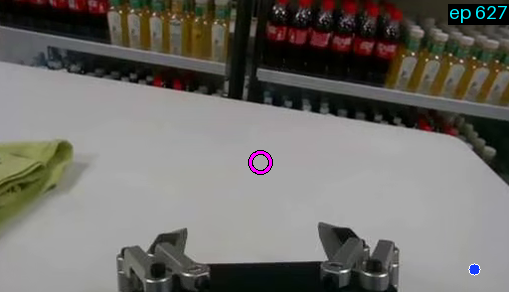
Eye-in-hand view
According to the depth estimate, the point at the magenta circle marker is 47.3 cm from the camera.
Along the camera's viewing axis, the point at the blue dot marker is 34.5 cm out.
